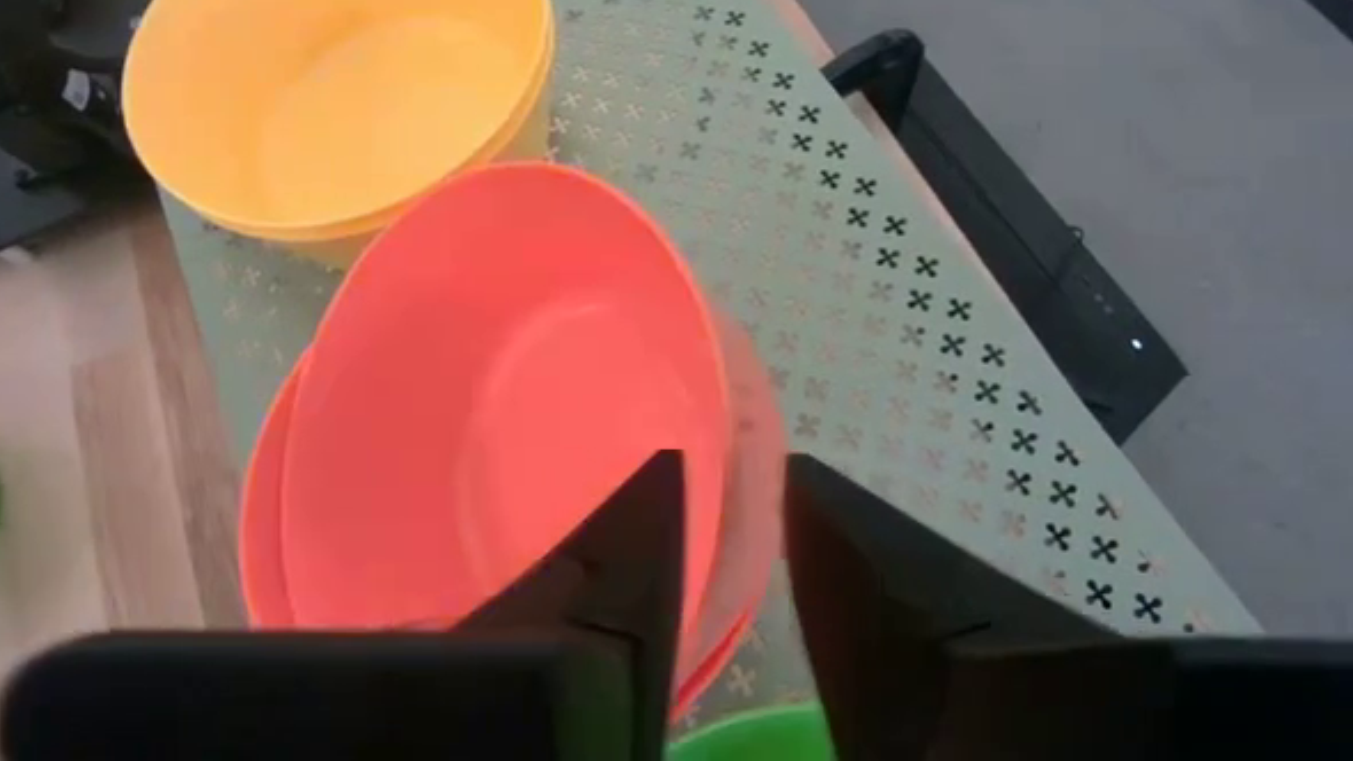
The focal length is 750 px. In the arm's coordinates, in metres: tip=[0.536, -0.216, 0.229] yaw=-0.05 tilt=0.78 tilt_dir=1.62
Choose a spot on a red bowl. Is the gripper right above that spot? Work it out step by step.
Red bowl: pixel (501, 395)
Going straight down, the gripper lands at: (740, 570)
Gap right in the image ≈ -0.059 m
Gap up in the image ≈ 0.041 m
Image right, in the arm's axes = (cos(yaw), sin(yaw)) = (cos(-0.05), sin(-0.05)) = (0.999, -0.050)
Image up, in the arm's axes = (-sin(yaw), cos(yaw)) = (0.050, 0.999)
Move = gap right * image right + gap up * image up = -0.059 * (0.999, -0.050) + 0.041 * (0.050, 0.999) = (-0.057, 0.044) m
New position = tip + move = (0.536, -0.216) + (-0.057, 0.044) = (0.479, -0.172) m
Length of the move = sqrt((-0.057)^2 + 0.044^2) = 0.072 m
Lined up (within 0.02 m)? 0.072 >= 0.02, so no
